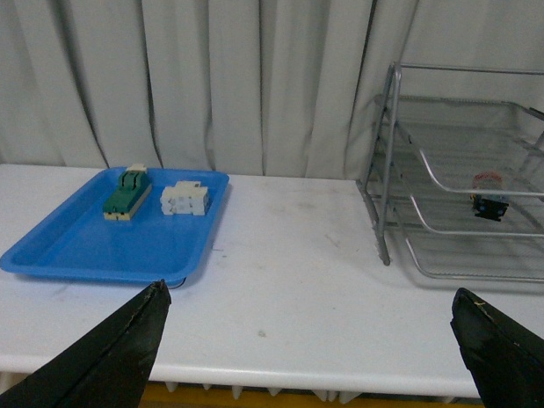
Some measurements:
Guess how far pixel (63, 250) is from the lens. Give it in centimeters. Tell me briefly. Roughly 53.0 cm from the viewpoint.
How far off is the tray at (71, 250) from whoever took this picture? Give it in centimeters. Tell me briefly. About 53.2 cm.
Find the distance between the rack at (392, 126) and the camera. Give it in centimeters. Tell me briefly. Roughly 49.4 cm.
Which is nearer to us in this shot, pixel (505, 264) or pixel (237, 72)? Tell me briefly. Pixel (505, 264) is closer to the camera.
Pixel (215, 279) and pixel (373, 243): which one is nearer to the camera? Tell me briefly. Pixel (215, 279) is closest.
